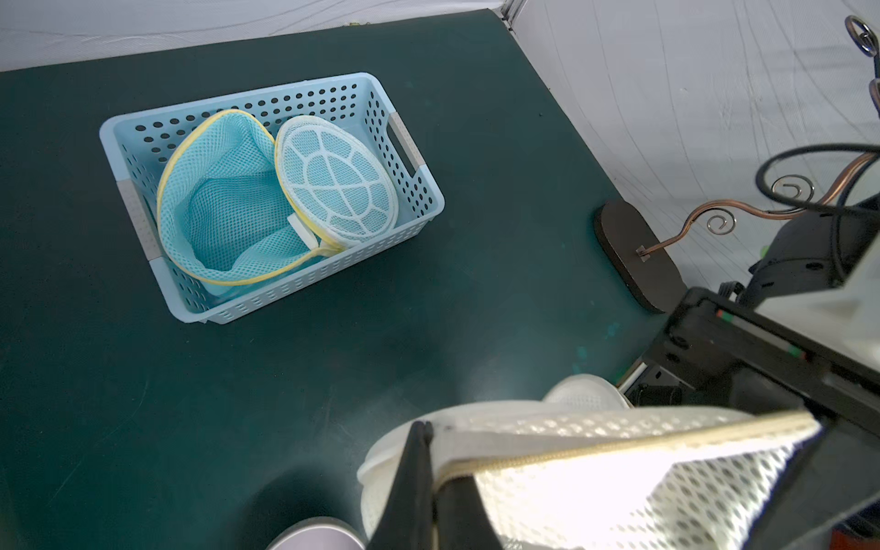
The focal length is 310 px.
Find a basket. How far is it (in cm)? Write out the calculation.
Position in the image: (142, 138)
Opposite edges: (137, 234), (400, 119)
Size in the image = √((400 − 137)² + (234 − 119)²) = 287 px
Actual size ≈ 29.9 cm
Distance = focal length × actual size / size in the image = 310 × 29.9 / 287 = 32.3 cm
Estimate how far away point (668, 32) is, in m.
0.524
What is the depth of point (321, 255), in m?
0.349
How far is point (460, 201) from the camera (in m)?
0.499
